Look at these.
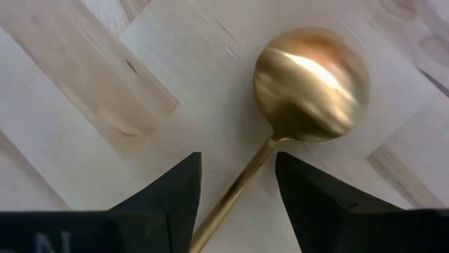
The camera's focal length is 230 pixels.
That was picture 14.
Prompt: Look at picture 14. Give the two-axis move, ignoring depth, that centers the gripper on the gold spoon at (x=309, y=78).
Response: Go 0.022 meters right and 0.042 meters up.

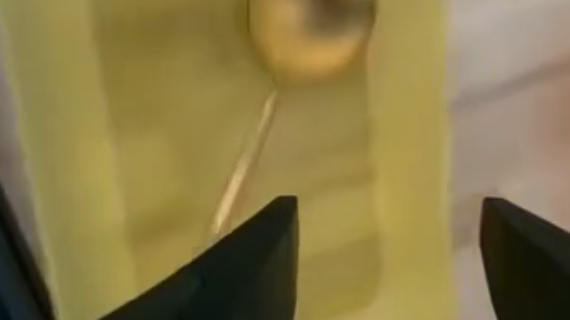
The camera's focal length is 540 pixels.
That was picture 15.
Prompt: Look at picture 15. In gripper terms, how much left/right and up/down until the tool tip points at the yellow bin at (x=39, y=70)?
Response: Needs 0.127 meters left and 0.005 meters up to point at the yellow bin at (x=39, y=70).

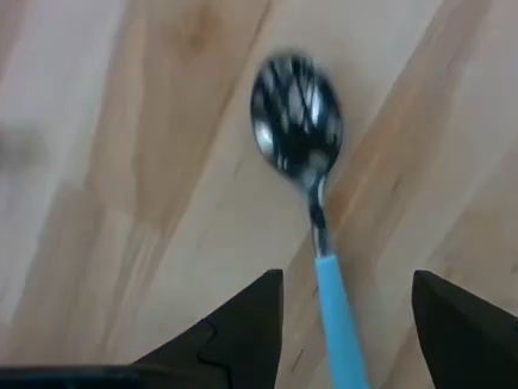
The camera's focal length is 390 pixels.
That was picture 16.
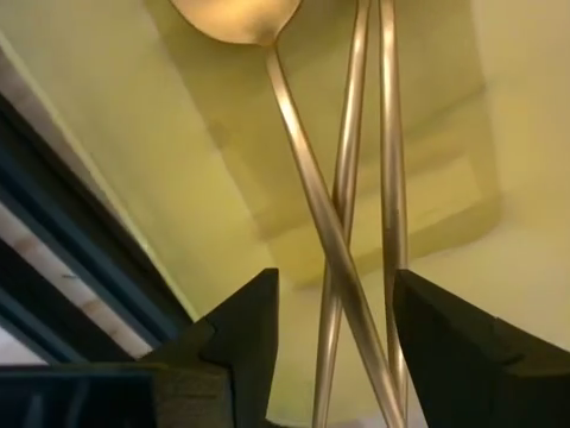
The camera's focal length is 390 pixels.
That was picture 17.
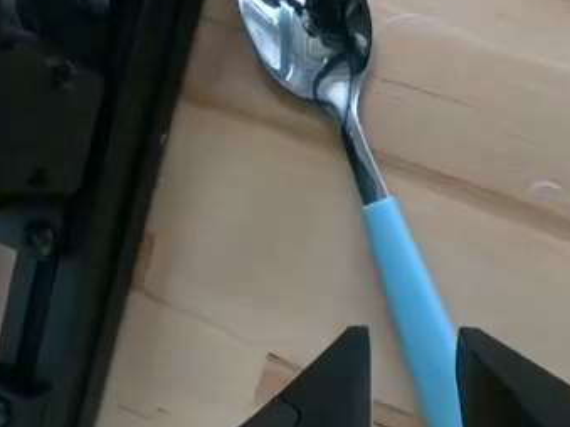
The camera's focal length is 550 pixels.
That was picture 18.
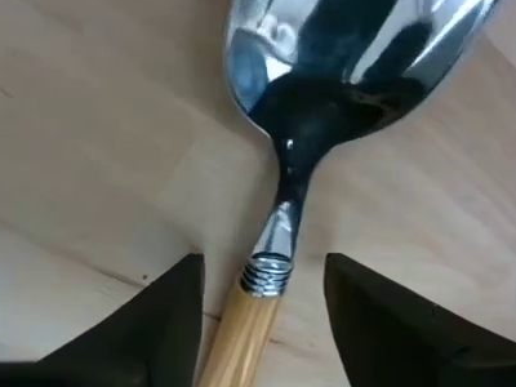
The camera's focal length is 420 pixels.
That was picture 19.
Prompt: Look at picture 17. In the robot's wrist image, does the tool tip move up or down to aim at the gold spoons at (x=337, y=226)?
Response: Up, in the image.

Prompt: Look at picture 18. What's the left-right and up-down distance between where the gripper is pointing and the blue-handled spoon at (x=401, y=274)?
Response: Move the gripper 0.002 meters left and 0.008 meters up.

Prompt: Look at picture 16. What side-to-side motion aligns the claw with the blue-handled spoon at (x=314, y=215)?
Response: Something like 0.010 meters left.

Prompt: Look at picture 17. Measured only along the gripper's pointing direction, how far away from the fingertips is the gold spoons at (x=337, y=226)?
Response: Around 0.012 meters to go.

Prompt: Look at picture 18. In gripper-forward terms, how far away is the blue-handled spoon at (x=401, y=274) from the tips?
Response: 0.020 meters more.

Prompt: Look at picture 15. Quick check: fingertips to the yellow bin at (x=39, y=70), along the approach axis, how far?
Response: 0.104 meters forward.

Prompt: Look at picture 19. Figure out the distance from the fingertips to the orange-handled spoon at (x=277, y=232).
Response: Something like 0.019 meters.

